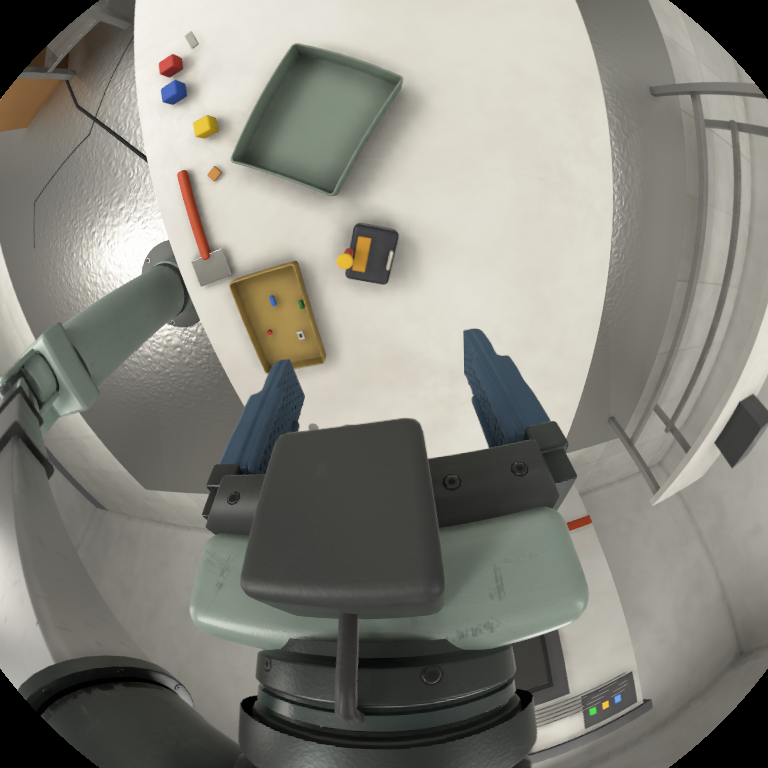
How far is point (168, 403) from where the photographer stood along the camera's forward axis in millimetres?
1627

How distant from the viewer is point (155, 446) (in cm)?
191.9

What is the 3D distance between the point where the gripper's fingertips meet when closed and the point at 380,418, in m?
0.520

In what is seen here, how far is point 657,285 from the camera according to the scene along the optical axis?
3.788 feet

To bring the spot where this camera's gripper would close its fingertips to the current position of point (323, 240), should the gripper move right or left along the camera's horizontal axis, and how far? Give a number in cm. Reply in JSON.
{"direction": "left", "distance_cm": 9.7}

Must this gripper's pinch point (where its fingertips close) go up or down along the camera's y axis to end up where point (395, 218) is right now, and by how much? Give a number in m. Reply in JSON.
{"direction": "up", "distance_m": 0.255}

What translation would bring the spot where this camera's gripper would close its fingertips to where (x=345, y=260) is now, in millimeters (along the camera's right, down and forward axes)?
(-47, -149, 188)

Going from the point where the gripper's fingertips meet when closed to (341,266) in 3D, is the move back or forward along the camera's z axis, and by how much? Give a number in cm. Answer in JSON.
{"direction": "forward", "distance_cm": 19.3}

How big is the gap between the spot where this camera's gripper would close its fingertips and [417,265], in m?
0.362

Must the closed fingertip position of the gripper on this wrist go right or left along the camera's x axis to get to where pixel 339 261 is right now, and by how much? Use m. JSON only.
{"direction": "left", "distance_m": 0.054}

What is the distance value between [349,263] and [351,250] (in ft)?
0.174

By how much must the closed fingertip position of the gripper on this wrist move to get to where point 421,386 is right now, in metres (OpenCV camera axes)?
(0.084, 0.016, 0.458)

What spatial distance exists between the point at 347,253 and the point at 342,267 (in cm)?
2.0

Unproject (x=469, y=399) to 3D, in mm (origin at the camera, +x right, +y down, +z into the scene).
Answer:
(197, 36, 642)

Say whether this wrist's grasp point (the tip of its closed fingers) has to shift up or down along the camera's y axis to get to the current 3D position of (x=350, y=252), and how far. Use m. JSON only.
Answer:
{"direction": "up", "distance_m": 0.173}

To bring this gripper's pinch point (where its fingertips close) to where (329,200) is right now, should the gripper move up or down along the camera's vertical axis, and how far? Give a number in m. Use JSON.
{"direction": "up", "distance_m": 0.280}

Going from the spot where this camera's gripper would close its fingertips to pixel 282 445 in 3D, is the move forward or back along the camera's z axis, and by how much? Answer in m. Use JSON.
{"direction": "back", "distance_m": 0.103}

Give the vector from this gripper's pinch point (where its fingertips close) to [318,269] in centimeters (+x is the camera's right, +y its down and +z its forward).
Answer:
(-10.9, -18.5, 30.0)

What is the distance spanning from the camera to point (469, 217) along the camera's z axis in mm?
407
